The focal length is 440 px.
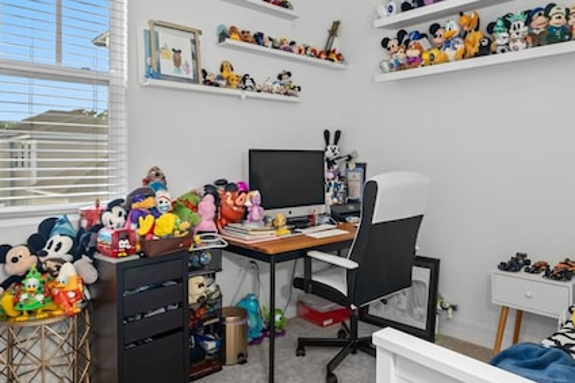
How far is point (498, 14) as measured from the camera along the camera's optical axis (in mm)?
2482

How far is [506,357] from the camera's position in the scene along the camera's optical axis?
1275mm

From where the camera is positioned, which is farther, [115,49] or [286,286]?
[286,286]

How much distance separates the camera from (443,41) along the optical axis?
267 centimetres

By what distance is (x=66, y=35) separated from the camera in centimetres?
224

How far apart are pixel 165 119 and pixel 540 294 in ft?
7.27

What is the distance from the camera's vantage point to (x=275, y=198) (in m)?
2.71

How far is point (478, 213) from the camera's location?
269cm

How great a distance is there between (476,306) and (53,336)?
7.62ft

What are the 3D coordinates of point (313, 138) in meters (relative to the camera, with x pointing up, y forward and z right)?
(0.41, 3.36, 0.20)

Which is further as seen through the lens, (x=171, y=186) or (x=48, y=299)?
(x=171, y=186)

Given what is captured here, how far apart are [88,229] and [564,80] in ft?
8.44

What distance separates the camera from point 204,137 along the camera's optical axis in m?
2.76

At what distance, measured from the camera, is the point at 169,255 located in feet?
6.97

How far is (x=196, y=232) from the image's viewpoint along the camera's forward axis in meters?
2.51

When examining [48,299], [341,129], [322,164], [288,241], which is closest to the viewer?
[48,299]

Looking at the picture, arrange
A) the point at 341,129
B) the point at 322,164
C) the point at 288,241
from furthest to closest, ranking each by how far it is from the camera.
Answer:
1. the point at 341,129
2. the point at 322,164
3. the point at 288,241

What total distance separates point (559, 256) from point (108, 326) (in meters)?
2.31

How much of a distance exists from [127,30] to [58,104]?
0.54 m

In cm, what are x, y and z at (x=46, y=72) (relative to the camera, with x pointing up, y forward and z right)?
(58, 219, -115)

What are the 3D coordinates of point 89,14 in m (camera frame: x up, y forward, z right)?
(0.92, 2.31, -1.01)

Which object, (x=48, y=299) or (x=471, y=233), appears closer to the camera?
(x=48, y=299)

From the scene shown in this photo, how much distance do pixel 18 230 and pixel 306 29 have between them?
89.3 inches
